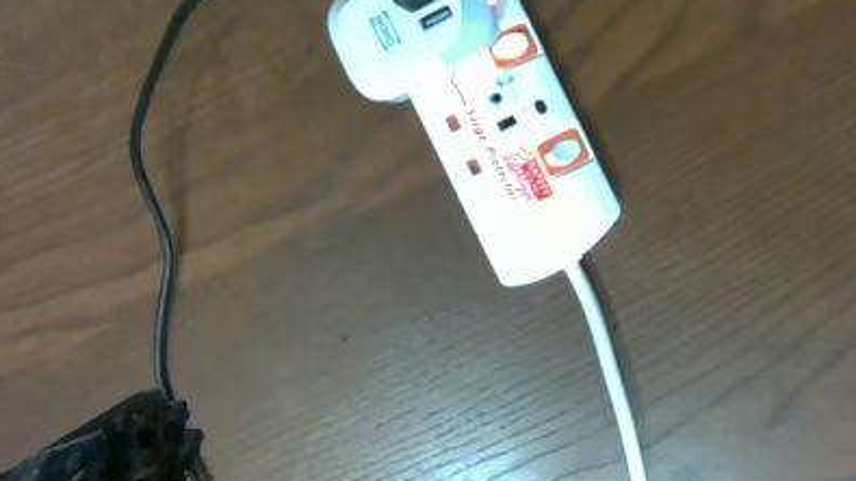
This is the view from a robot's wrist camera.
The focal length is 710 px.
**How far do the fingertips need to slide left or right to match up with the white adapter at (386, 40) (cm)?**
Maybe 5.0cm left.

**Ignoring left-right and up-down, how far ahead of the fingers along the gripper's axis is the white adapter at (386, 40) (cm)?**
21.5cm in the pointing direction.

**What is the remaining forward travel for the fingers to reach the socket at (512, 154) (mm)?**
The socket at (512, 154): 223mm.

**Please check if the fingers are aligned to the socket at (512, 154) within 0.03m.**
no

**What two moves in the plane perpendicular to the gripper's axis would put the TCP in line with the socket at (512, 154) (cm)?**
The gripper should go 0.2cm right and 5.6cm down.

